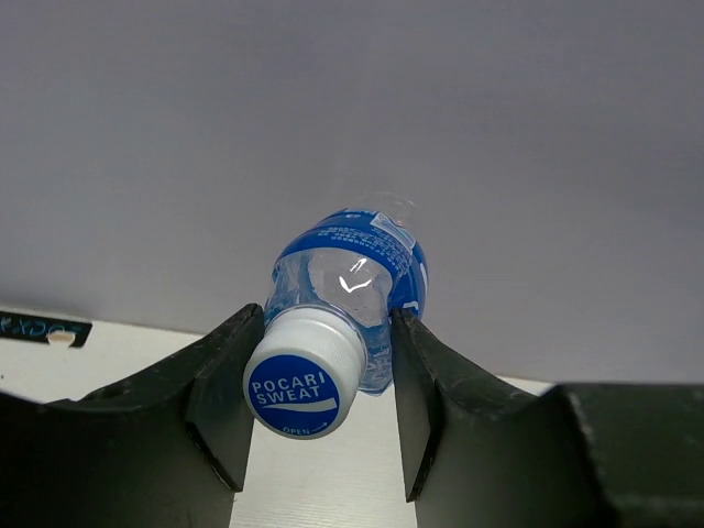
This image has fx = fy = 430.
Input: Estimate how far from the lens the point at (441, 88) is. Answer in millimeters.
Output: 296
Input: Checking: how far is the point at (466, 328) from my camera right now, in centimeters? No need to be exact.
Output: 51
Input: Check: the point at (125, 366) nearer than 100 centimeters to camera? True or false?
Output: True.
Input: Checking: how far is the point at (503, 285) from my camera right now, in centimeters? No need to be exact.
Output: 45
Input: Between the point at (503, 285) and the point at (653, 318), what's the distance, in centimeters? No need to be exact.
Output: 21
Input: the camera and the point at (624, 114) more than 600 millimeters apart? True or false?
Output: False.
